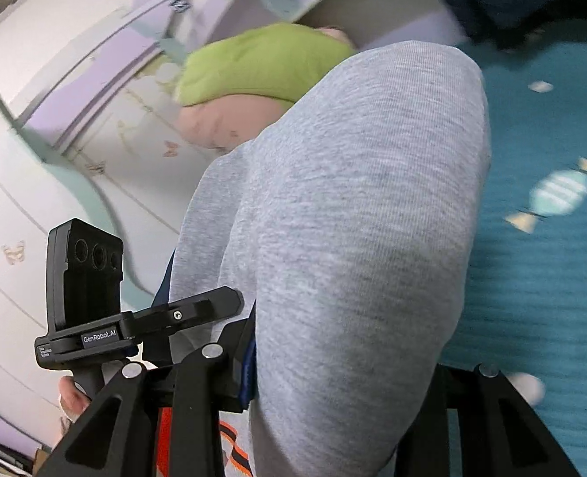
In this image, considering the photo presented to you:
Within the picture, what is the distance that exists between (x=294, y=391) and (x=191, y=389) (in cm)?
3.1

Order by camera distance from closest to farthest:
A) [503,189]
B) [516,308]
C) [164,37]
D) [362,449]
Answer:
1. [362,449]
2. [516,308]
3. [503,189]
4. [164,37]

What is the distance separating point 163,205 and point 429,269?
4.247ft

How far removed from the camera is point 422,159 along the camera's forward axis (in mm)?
68

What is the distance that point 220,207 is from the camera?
219mm

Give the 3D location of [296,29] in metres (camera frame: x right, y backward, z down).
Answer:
(-0.001, -0.637, -0.618)

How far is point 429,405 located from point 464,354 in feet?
0.869

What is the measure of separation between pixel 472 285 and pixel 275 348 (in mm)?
317

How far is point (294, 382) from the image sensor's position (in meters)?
0.070

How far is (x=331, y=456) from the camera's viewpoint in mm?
58

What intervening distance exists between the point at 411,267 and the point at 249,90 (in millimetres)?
724

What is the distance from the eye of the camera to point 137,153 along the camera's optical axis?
3.565 ft

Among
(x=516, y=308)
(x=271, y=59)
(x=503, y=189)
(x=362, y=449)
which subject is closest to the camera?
(x=362, y=449)

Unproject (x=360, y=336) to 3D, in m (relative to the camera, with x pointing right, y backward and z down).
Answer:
(0.016, -0.063, 0.025)

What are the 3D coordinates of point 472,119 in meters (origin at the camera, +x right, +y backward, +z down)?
(0.059, -0.070, -0.039)

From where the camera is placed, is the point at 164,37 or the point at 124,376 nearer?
the point at 124,376

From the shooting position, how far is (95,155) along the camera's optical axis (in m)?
0.973

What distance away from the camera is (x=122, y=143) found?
104.1cm

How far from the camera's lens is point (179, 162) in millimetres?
1208

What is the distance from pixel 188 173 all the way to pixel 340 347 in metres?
1.332

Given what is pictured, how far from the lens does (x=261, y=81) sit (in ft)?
2.086

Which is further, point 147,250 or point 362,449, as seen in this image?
point 147,250

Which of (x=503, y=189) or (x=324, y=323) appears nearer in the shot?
(x=324, y=323)
